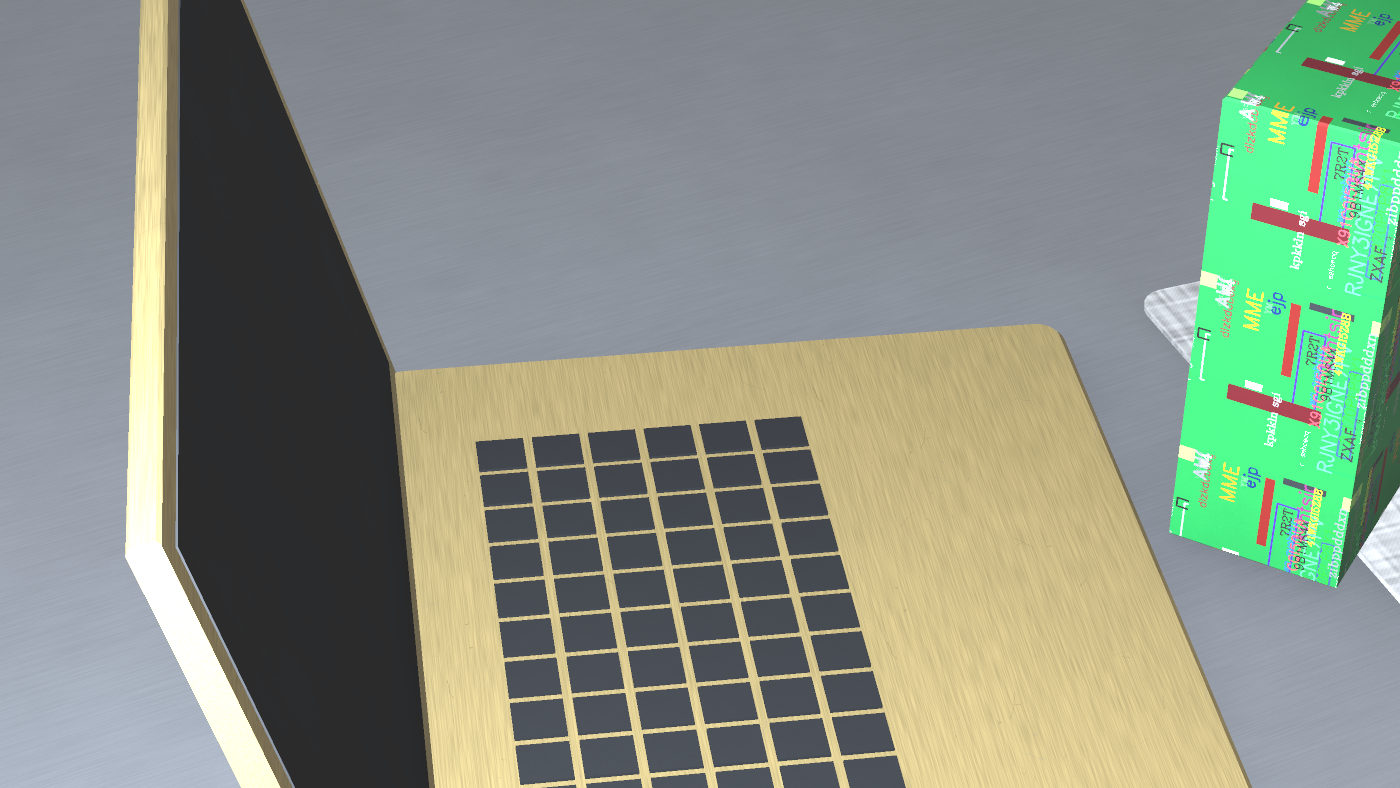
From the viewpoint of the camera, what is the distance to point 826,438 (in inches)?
39.70

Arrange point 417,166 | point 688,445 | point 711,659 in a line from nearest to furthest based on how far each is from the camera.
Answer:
1. point 711,659
2. point 688,445
3. point 417,166

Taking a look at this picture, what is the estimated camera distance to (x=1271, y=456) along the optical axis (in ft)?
3.10

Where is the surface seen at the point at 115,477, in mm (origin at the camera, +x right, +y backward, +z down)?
(-197, -1008, 28)

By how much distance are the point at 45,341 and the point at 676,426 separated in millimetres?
238

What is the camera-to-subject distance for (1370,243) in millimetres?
887

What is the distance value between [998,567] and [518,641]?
0.16m

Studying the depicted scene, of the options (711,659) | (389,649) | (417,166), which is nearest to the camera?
(389,649)

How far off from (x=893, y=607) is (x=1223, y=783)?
0.12 metres

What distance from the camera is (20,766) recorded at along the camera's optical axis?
35.13 inches

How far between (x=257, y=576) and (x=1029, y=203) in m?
0.52

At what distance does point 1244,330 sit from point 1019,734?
0.15 meters

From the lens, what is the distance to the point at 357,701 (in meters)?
0.79

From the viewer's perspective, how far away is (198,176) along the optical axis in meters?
0.78

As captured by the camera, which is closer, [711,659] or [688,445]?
[711,659]

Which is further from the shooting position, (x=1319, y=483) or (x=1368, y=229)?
(x=1319, y=483)

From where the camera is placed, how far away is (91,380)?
105.4cm

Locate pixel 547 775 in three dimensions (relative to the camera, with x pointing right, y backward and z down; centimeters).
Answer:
(-4.5, -87.2, 11.1)

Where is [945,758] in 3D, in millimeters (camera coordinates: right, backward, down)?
(72, -880, 107)

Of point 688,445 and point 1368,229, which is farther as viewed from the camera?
point 688,445

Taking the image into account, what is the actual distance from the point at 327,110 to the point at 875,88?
22.4cm

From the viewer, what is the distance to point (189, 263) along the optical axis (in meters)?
0.74

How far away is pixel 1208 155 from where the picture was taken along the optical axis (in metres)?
1.18
